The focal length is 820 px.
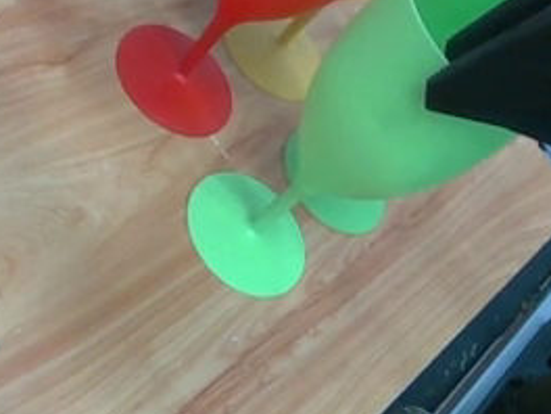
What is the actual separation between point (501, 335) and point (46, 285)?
1.031 feet

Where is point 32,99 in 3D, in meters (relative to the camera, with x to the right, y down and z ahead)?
(-0.121, -0.054, 0.403)

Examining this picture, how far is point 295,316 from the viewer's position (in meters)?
0.436

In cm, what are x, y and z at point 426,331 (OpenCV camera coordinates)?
(8.8, 7.4, 49.3)

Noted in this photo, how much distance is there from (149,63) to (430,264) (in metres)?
0.213

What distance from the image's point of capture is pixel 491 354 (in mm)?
522

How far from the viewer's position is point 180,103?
46.1 centimetres

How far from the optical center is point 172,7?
501 millimetres

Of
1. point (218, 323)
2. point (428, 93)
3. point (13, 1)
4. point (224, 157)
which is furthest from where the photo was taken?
point (224, 157)

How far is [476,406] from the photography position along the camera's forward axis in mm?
486

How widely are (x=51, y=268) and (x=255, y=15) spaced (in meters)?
0.159

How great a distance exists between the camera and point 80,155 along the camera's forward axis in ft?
1.324

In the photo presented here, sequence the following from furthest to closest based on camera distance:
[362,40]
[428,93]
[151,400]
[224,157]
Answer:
[224,157]
[151,400]
[362,40]
[428,93]

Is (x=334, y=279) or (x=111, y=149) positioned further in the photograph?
(x=334, y=279)

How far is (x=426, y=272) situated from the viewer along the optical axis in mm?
519

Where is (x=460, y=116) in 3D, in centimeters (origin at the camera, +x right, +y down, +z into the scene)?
(6.3, -3.1, 30.3)

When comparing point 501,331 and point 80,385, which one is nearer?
point 80,385

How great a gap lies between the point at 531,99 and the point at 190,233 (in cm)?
18.9

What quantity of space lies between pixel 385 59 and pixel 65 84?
0.178 meters

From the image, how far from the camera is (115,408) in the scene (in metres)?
0.344

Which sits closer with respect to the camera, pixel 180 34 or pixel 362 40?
pixel 362 40

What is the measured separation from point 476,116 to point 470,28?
1.26 inches

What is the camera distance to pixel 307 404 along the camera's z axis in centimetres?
41.0
